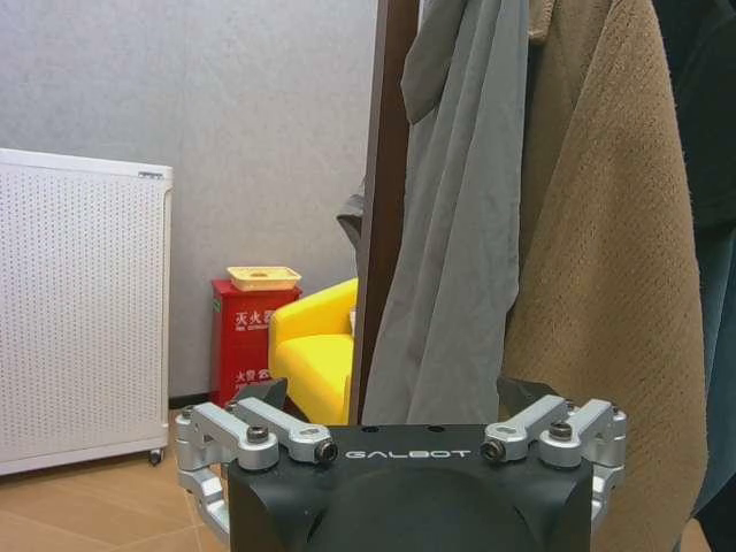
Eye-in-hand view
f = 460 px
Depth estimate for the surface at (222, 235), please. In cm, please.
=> roughly 193.8 cm
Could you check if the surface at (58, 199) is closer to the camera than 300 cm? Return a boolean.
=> true
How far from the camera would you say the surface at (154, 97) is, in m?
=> roughly 1.703 m
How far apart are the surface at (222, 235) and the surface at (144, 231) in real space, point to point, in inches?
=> roughly 20.2 in
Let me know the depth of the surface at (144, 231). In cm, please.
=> roughly 143.3 cm
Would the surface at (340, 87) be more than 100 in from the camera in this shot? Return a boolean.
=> false
